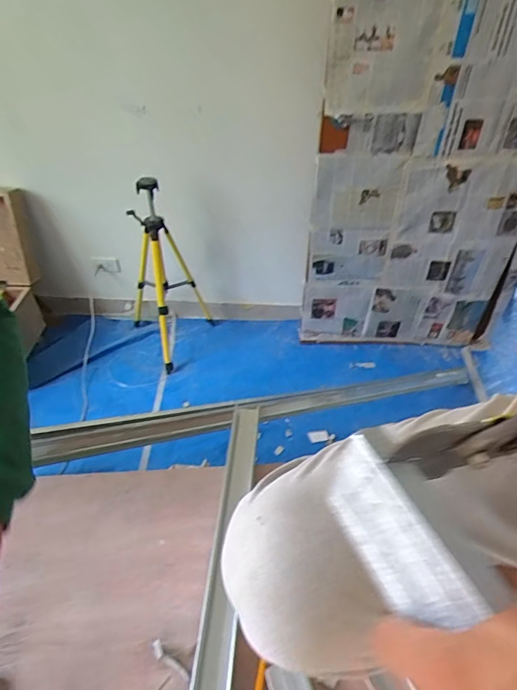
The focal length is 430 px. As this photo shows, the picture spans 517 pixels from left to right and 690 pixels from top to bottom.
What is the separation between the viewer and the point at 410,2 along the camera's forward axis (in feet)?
3.888

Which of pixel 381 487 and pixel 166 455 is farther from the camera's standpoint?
pixel 166 455

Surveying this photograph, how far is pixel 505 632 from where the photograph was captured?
0.481 feet

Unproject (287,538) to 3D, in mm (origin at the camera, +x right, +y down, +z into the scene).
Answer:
(18, 120, 267)

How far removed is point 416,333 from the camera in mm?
2072

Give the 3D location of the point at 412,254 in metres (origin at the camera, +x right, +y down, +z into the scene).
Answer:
(0.629, -0.368, 1.774)

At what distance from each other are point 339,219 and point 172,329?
0.978 m

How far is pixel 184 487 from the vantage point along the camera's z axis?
0.757 m

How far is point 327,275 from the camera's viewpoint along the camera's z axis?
183.0 centimetres

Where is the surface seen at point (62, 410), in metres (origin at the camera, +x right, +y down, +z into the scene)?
(-0.816, 0.274, 1.801)

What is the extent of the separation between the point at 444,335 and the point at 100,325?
1.709m

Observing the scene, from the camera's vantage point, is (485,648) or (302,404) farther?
(302,404)

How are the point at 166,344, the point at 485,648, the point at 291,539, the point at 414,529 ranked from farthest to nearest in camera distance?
the point at 166,344 → the point at 291,539 → the point at 414,529 → the point at 485,648

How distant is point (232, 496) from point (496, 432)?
583 millimetres

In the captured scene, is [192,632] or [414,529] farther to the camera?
[192,632]

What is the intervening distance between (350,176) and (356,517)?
4.932 feet

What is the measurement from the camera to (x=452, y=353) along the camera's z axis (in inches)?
80.67

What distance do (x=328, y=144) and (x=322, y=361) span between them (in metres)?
0.954

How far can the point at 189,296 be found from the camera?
6.855 feet

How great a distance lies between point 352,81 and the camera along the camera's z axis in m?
1.327

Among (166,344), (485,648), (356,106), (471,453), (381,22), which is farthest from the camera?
(166,344)

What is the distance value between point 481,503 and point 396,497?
0.124 m

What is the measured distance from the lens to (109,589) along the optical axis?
627mm
